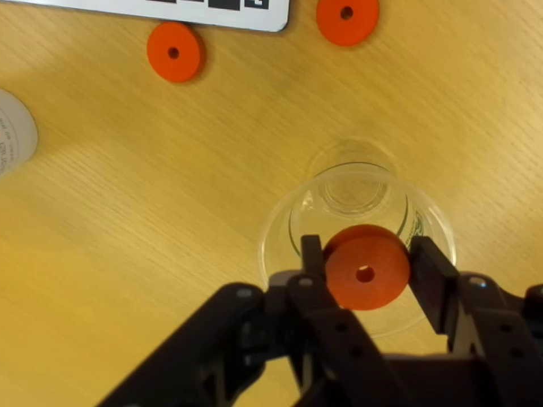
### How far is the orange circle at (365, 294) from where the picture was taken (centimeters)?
roughly 17.1 cm

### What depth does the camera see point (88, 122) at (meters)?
roughly 0.313 m

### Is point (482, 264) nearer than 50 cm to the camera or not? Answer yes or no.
yes

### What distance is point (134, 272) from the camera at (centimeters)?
roughly 36.4 cm

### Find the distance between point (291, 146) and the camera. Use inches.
roughly 11.6 in

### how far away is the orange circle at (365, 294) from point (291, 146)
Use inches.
roughly 5.8 in

